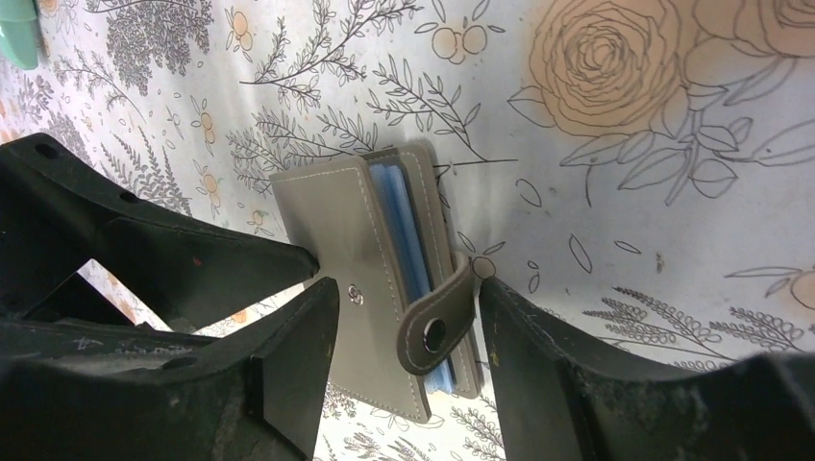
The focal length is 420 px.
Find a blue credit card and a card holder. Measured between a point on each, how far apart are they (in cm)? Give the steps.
Blue credit card: pixel (388, 178), depth ~ 15.0 cm
Card holder: pixel (375, 333), depth ~ 16.2 cm
Difference in the image plane ~ 5.9 cm
Depth difference = 16.2 - 15.0 = 1.2 cm
Distance = sqrt(difference in the image plane**2 + depth difference**2) = sqrt(5.9**2 + 1.2**2) = 6.0 cm
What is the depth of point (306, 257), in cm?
17.4
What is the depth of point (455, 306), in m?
0.13
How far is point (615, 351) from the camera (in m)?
0.08
